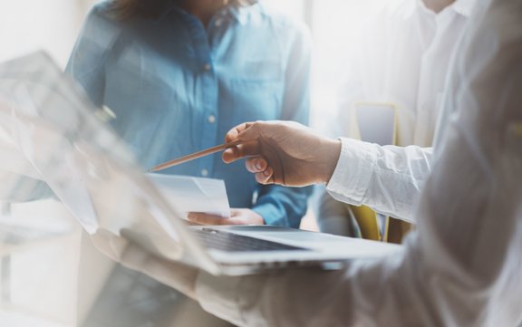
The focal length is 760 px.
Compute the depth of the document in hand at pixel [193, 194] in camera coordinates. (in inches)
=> 55.3
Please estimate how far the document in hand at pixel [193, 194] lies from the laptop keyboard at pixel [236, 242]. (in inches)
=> 12.5
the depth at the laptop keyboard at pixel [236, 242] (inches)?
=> 43.6
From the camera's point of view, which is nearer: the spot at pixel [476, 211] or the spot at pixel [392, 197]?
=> spot at pixel [476, 211]
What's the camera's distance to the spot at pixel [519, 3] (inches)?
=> 36.1
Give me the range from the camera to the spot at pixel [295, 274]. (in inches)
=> 39.8
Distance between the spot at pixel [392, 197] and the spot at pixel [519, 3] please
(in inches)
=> 21.6
